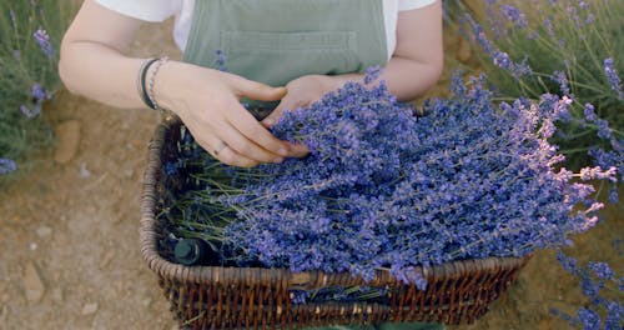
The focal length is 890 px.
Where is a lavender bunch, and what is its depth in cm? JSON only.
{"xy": [398, 188], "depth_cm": 100.4}
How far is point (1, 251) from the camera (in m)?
1.56
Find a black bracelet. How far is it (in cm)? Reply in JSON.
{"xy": [144, 86], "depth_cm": 107.9}
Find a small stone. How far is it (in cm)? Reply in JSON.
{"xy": [66, 141], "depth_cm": 165.1}
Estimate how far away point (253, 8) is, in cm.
115.2
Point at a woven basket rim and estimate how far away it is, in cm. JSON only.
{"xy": [273, 273], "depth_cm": 99.3}
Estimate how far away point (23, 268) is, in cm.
155.2
